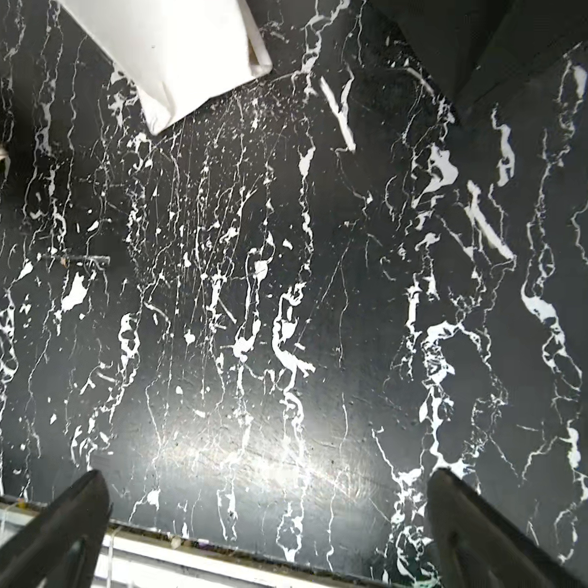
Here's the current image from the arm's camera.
Where do I need to move, side to side and up and down, to be pointing at the fabric @ (483, 43) (mm)?
Slide 156 mm right and 136 mm up.
Is the fabric @ (483, 43) beyond where the jaws end up after a 100 mm advance along their pointing direction?
yep
